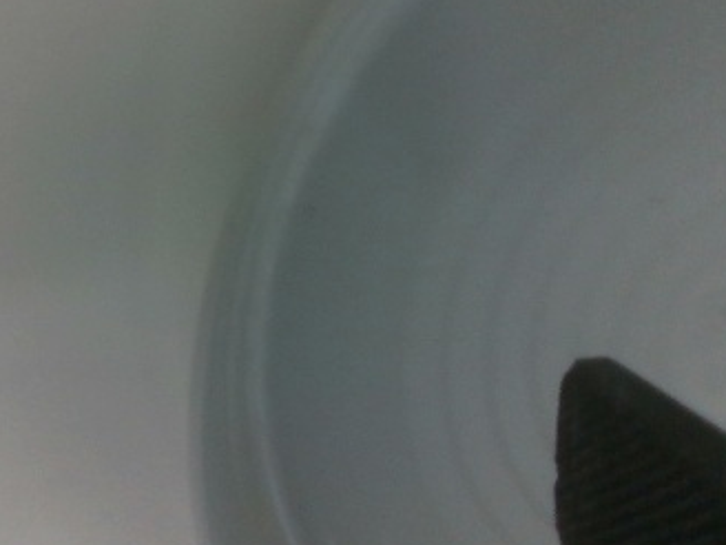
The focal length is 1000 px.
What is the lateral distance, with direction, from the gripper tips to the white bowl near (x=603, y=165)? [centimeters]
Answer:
4.9 centimetres right.
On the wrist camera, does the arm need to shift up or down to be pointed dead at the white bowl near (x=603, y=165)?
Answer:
Up.
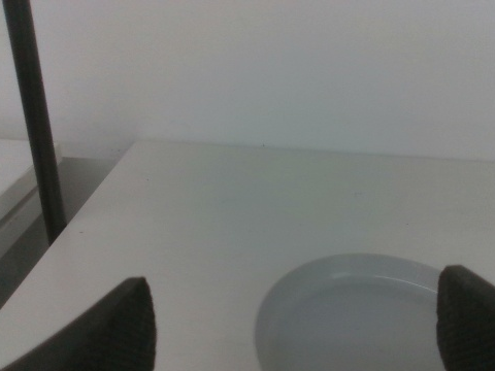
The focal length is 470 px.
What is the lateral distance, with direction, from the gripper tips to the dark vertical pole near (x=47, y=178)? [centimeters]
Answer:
21.5 centimetres left.
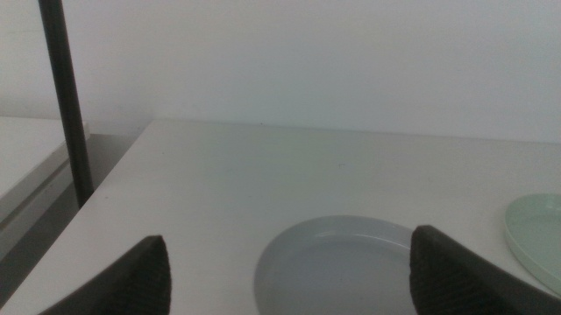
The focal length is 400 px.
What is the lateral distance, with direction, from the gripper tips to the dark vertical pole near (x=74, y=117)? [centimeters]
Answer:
21.1 centimetres left.
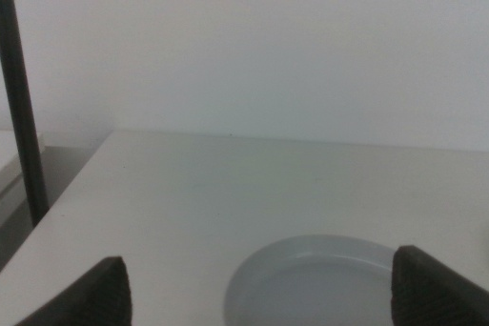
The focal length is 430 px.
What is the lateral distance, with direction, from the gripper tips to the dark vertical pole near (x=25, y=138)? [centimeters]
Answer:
21.4 centimetres left.
